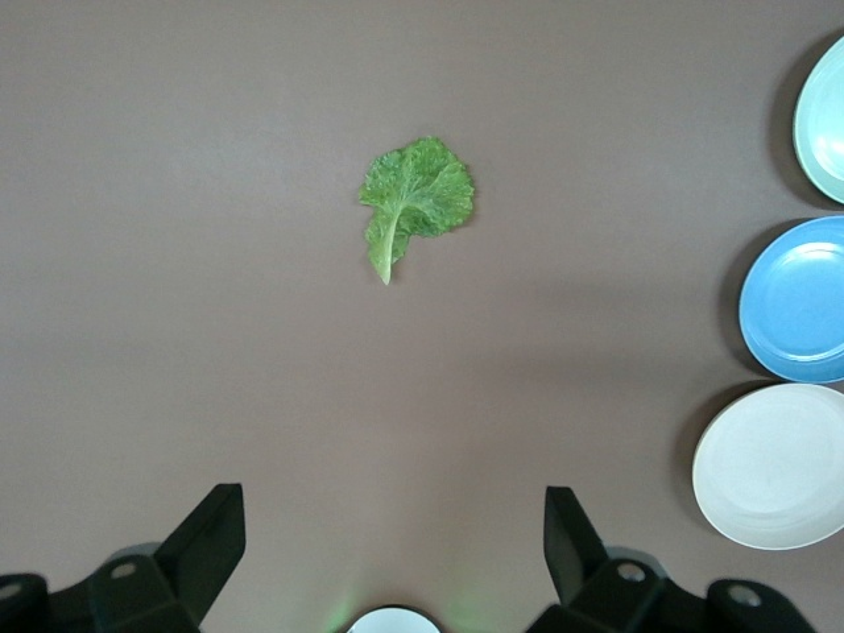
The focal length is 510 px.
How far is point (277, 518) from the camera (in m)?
0.702
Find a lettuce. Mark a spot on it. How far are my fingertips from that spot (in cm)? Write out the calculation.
Where the fingertips would meet: at (394, 515), depth ~ 16.4 cm
Lettuce: at (414, 202), depth ~ 59.0 cm
Ahead = object depth - fingertip depth = 59.0 - 16.4 = 42.6 cm
Right of the fingertips ~ -0.3 cm
Down from the fingertips ~ -20.0 cm
Distance = sqrt(ahead**2 + right**2 + down**2) = sqrt(42.6**2 + (-0.3)**2 + (-20.0)**2) = 47.1 cm
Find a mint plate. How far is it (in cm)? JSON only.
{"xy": [823, 121], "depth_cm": 56.0}
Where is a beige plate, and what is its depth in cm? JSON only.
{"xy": [768, 464], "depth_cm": 65.1}
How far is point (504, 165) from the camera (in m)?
0.596
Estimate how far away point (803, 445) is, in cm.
64.4
